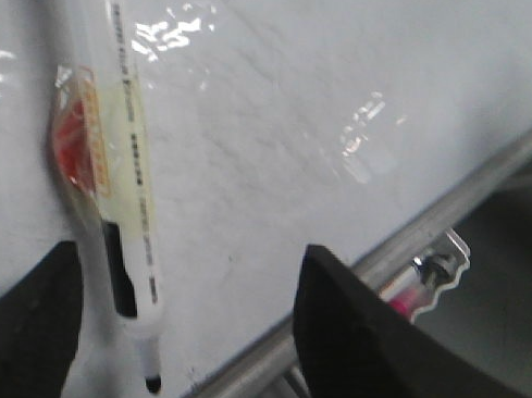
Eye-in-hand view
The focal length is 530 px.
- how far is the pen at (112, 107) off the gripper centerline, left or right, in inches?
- Left by 0.8in
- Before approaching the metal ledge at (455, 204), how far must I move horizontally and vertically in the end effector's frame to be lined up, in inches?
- Right by 6.2in, then down by 3.3in
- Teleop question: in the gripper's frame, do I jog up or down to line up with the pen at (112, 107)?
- Up
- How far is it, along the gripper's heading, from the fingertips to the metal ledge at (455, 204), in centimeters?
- About 18.6cm
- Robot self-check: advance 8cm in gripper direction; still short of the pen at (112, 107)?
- No
